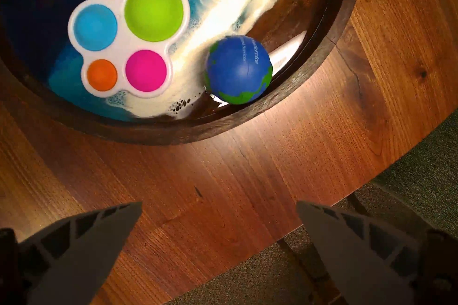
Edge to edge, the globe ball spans 59 mm.
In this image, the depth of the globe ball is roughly 188 mm.
